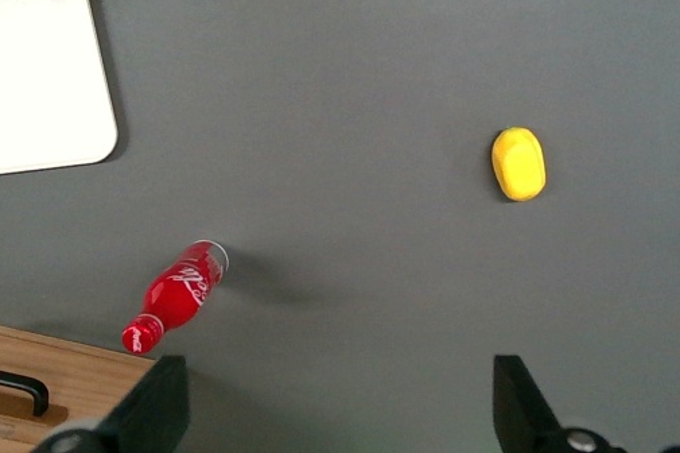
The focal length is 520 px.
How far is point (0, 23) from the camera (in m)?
0.545
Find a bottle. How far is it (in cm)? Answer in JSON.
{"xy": [181, 291], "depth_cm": 50.0}
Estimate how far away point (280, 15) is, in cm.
55.1
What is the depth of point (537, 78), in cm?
57.0
